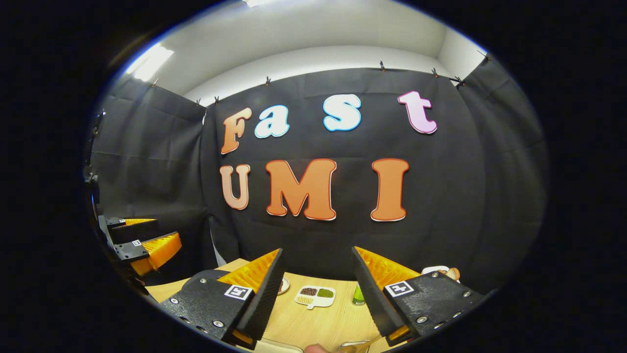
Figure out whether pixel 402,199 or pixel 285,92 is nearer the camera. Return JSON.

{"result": "pixel 402,199"}

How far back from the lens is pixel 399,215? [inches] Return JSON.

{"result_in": 23.1}

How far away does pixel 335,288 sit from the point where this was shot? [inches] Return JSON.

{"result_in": 21.1}

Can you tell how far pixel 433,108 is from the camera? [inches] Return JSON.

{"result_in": 22.0}

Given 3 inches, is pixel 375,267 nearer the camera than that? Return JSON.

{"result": false}

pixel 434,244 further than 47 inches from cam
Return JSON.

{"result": false}

